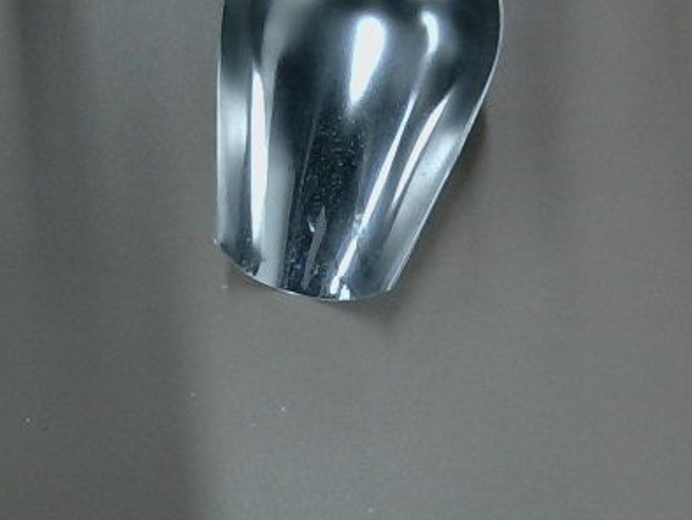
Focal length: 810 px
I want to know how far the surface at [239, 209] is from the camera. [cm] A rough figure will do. 30cm
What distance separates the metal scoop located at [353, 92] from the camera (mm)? 297mm
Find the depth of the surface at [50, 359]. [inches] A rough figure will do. 12in
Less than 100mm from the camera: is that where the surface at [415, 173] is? nope
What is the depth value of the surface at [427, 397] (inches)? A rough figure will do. 13in
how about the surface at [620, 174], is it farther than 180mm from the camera yep
